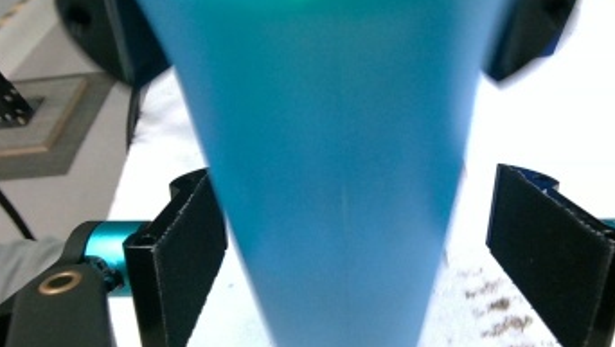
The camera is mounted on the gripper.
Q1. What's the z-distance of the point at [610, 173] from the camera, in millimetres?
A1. Approximately 260 millimetres.

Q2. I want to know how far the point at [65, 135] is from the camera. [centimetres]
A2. Approximately 145.5 centimetres.

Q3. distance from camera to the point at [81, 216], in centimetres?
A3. Approximately 118.9 centimetres.

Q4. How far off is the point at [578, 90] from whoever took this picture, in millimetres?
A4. Approximately 320 millimetres.

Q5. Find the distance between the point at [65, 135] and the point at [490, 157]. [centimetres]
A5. Approximately 156.4 centimetres.

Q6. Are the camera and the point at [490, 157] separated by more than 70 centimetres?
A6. Nope.

